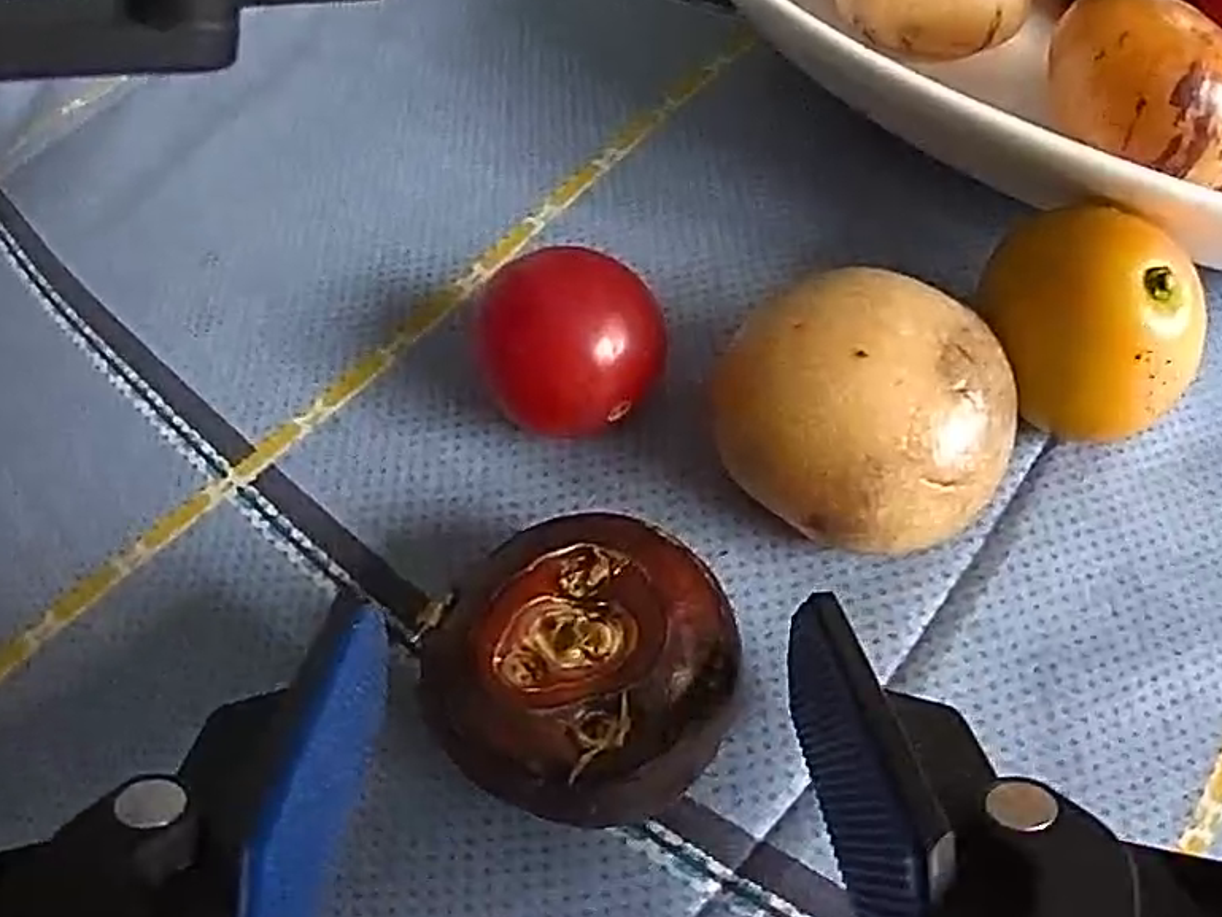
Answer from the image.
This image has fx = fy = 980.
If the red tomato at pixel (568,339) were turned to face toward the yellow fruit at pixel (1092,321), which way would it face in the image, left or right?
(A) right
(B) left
(A) right
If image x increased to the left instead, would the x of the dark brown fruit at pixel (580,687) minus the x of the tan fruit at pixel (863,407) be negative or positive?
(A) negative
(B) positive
(B) positive
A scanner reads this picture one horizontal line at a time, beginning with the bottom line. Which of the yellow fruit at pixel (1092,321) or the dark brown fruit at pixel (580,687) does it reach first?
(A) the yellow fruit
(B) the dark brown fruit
(B) the dark brown fruit
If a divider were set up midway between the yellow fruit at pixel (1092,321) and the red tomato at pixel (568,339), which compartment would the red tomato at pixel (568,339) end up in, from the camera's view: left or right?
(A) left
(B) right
(A) left
